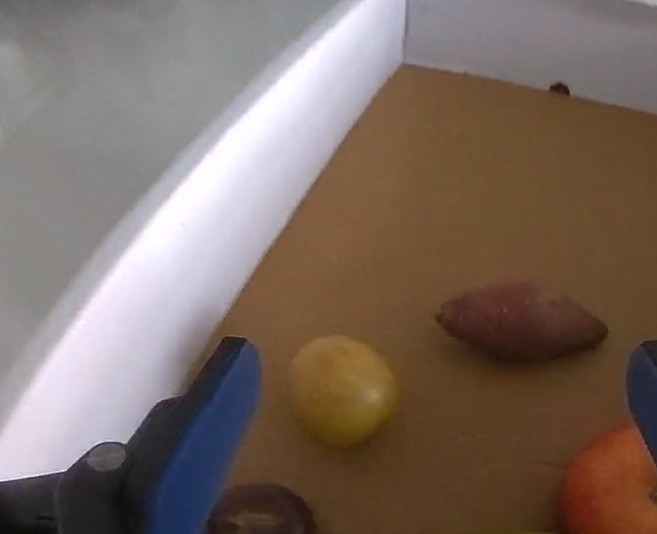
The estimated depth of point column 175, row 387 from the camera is 10 inches.
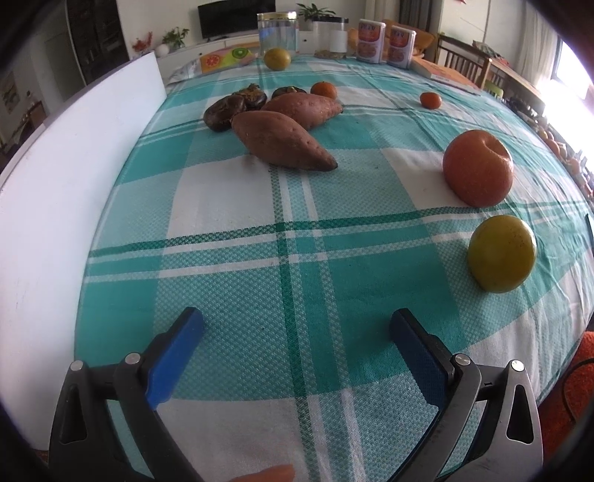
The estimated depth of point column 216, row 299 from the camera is 5 inches.
